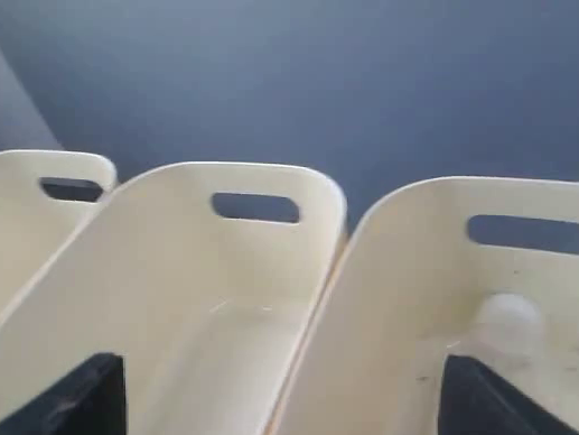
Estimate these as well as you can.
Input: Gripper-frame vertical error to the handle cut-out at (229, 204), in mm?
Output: Go 54 mm down.
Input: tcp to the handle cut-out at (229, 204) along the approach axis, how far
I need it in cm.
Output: Around 33.2 cm to go.
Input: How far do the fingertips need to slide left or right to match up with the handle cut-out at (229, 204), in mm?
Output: My estimate is 44 mm to the left.
